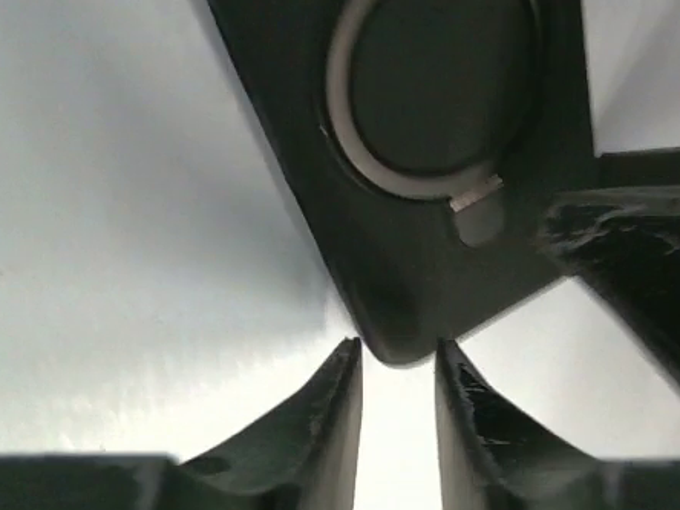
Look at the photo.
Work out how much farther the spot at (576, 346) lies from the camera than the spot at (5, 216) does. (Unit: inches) 3.7 inches
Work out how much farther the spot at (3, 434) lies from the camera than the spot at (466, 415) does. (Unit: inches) 1.5 inches
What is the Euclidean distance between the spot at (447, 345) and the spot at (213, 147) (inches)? 2.6 inches
